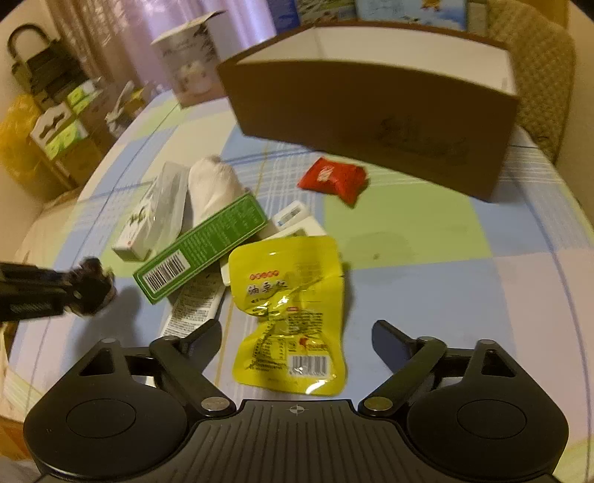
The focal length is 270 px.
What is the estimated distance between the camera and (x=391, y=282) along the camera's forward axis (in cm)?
20.4

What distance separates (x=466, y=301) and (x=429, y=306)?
1.22 inches

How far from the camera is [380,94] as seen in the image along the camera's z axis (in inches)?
8.13

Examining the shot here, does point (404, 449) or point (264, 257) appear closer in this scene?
point (404, 449)

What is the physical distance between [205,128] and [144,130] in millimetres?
211

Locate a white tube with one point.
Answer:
(196, 304)

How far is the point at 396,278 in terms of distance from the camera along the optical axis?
205mm

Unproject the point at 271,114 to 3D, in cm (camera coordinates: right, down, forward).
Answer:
(-3.1, -17.5, 30.8)

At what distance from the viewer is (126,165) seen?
43.5cm

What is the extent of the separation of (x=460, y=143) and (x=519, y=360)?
0.600 ft

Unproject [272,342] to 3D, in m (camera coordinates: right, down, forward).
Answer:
(-0.017, 0.058, 0.182)

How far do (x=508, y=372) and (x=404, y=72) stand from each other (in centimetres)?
21.7

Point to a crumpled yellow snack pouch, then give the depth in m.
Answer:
[291,312], 0.177 m

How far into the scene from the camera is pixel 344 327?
0.192m

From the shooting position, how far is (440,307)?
183mm

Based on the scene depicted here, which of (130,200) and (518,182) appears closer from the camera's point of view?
(518,182)

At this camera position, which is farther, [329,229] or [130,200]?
[130,200]

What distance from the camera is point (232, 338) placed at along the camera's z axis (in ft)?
0.675

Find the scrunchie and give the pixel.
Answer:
(92, 286)

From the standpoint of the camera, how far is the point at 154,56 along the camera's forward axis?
3.827 ft
